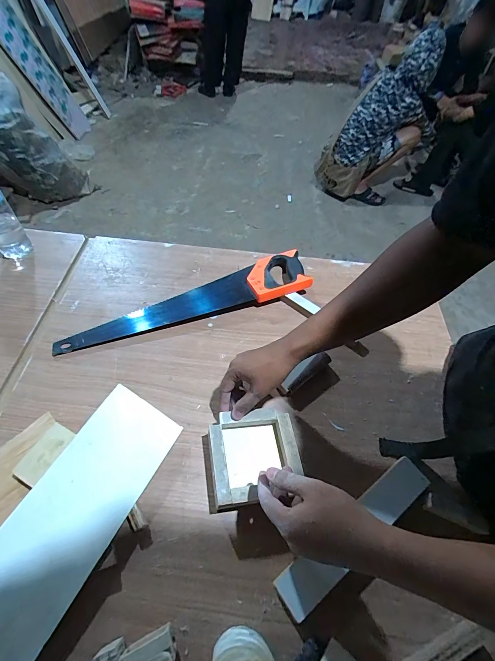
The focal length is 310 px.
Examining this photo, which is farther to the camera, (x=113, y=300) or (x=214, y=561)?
(x=113, y=300)

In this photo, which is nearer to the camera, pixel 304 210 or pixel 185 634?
pixel 185 634

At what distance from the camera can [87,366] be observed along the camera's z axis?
516 mm

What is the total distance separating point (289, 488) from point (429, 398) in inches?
13.69

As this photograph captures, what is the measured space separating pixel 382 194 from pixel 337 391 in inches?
88.00

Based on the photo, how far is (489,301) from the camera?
1.940 ft

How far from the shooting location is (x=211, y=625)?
1.099 feet

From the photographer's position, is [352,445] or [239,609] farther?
[352,445]

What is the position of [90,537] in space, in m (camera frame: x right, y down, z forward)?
(-0.196, 0.259, 0.353)

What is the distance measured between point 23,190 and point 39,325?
2.147m

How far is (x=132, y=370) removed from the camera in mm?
521

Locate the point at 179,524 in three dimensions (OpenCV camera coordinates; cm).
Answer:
(-9.3, 26.2, 39.2)

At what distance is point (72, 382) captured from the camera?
49.8 cm

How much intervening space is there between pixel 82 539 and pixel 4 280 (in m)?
0.551

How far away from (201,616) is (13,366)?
1.574ft

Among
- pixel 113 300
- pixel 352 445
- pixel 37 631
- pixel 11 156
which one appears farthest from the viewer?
pixel 11 156

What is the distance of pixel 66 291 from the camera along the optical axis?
2.017ft

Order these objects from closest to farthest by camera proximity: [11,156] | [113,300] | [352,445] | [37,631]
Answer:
[37,631], [352,445], [113,300], [11,156]

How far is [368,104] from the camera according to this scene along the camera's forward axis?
77.37 inches

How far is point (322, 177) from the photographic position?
2.177 meters

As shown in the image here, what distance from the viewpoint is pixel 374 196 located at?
229.4 centimetres

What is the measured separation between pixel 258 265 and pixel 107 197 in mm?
2040

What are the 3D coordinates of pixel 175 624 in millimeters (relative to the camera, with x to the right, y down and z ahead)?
(-84, 343, 332)
